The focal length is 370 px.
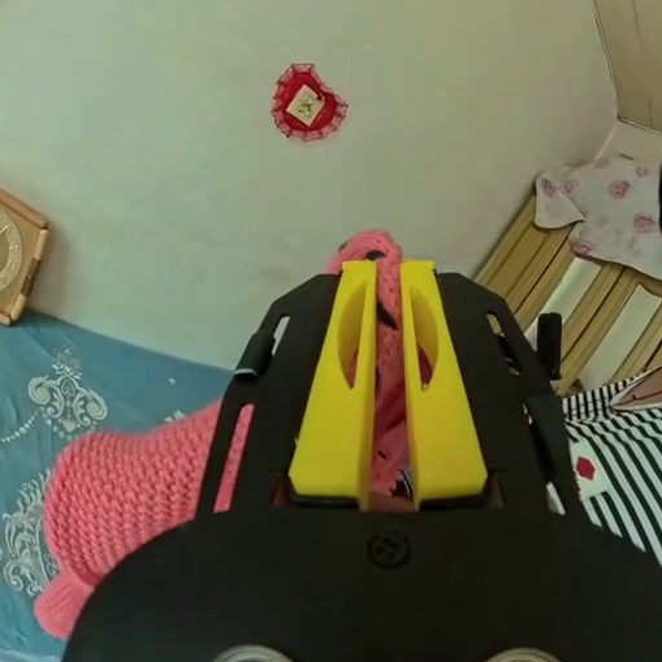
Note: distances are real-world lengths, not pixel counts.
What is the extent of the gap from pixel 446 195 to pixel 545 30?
120.2 centimetres

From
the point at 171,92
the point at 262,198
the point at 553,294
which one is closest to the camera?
the point at 171,92

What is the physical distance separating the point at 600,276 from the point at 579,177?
722mm

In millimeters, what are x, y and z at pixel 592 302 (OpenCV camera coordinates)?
(1501, -124, 1758)

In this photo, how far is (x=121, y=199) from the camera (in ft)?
3.46

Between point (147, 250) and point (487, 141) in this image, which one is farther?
point (487, 141)

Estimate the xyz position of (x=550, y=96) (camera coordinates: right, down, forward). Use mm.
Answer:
(1350, -1445, 1690)

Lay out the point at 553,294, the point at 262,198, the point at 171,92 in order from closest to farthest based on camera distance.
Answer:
the point at 171,92, the point at 262,198, the point at 553,294

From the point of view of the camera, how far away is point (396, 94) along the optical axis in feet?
4.18

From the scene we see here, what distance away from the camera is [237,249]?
1.36 metres

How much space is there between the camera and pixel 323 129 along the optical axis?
4.063ft

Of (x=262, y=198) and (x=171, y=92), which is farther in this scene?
(x=262, y=198)

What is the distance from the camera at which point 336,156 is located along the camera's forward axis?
133.1 cm

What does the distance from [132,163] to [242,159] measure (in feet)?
1.24

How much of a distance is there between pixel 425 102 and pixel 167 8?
43.49 inches

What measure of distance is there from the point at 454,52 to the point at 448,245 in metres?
1.03

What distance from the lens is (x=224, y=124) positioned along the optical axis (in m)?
1.07

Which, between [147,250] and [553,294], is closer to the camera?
[147,250]

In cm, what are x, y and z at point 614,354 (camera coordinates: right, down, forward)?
(154.0, 18.3, 162.6)

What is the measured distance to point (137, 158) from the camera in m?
1.00

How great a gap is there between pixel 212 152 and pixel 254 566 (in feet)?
4.24

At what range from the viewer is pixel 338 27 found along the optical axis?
1009 millimetres

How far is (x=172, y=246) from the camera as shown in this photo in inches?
48.45
